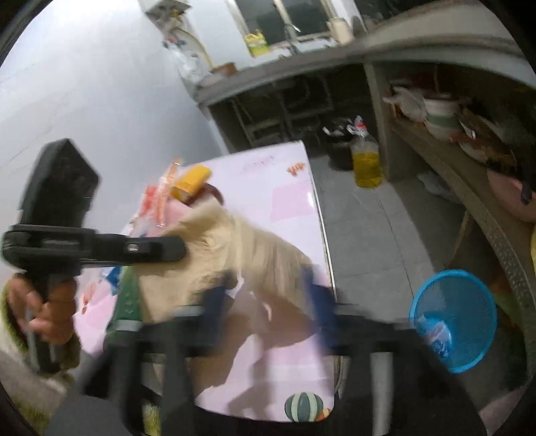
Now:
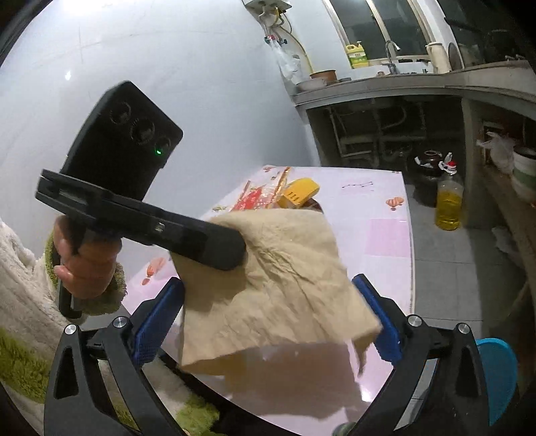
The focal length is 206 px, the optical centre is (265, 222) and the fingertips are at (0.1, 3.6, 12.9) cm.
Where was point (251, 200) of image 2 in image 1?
[148, 199]
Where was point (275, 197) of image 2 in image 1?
[167, 189]
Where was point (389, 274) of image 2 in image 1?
[298, 233]
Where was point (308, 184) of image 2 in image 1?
[198, 171]
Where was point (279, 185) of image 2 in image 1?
[169, 177]
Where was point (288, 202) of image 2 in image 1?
[181, 192]
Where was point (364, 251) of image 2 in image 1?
[271, 219]
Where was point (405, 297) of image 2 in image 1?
[318, 251]
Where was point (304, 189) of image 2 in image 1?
[194, 176]
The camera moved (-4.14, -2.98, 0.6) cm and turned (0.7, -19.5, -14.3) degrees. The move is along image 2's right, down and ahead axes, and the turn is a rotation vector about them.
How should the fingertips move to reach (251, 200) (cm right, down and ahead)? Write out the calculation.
Match in image 1: (148, 199)
Lens distortion: too large to triangulate
Depth ≈ 33.0 cm
Right of the camera = (x - centre x) * depth / focal length = (251 - 265) * 33.0 / 206 = -2.2 cm
Down from the camera = (y - centre y) * depth / focal length = (200 - 222) * 33.0 / 206 = -3.5 cm
Offset = (right, down, depth) - fingertips = (-2.2, -3.5, 33.0) - (0.1, 3.6, 12.9) = (-2.3, -7.1, 20.1) cm
Would closing now pinch that exact spot? no
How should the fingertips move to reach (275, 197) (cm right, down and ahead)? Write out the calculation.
Match in image 1: (167, 189)
Lens distortion: too large to triangulate
Depth ≈ 30.0 cm
Right of the camera = (x - centre x) * depth / focal length = (275 - 265) * 30.0 / 206 = 1.5 cm
Down from the camera = (y - centre y) * depth / focal length = (197 - 222) * 30.0 / 206 = -3.6 cm
Offset = (right, down, depth) - fingertips = (1.5, -3.6, 30.0) - (0.1, 3.6, 12.9) = (1.4, -7.2, 17.1) cm
Would closing now pinch that exact spot? no
